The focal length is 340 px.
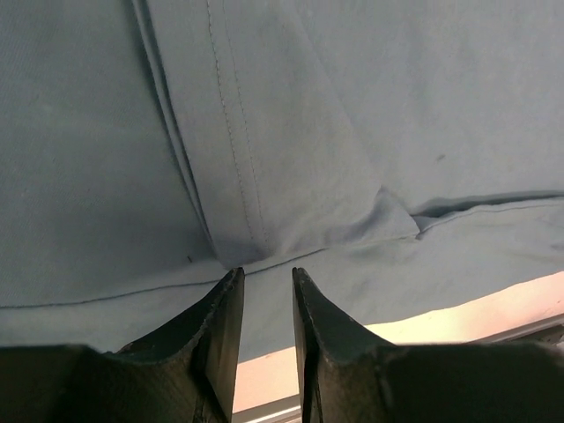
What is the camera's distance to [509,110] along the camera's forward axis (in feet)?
0.696

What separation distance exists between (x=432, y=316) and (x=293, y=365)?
0.471 ft

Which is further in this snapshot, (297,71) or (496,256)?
(496,256)

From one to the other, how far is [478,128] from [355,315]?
14.3cm

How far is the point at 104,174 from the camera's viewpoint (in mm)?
120

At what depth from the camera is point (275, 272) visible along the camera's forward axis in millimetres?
183

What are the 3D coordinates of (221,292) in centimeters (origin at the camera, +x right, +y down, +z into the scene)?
(-2.1, 2.5, 11.2)

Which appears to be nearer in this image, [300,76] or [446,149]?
[300,76]

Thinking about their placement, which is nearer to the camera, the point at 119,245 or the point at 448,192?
the point at 119,245

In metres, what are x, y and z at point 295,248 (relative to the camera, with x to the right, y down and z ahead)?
(0.004, 0.017, 0.179)

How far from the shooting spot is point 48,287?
0.130 meters

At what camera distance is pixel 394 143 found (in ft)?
0.591

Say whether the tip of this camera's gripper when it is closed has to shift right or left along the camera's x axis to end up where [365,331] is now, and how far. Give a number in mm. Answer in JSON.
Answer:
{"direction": "right", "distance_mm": 27}

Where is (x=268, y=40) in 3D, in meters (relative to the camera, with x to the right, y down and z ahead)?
(-0.007, -0.063, 0.123)

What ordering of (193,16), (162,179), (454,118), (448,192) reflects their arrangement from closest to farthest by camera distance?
(193,16), (162,179), (454,118), (448,192)

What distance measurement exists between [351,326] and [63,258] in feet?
0.358

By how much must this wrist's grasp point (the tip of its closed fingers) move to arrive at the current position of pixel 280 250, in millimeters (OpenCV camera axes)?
(5, -6, 26)

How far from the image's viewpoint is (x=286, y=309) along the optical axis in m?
0.202

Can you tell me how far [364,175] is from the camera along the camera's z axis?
0.574 ft

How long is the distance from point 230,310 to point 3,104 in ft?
0.294

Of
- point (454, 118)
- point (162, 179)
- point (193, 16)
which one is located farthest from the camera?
point (454, 118)

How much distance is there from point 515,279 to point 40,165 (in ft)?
1.311

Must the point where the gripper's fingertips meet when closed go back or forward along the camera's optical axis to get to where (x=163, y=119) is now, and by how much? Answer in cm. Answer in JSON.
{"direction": "back", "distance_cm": 2.8}

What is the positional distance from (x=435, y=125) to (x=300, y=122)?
0.290 ft

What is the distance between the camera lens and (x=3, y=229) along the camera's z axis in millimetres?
113

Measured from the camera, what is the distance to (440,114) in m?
0.185

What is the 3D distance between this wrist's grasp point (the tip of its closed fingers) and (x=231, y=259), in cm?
2.3
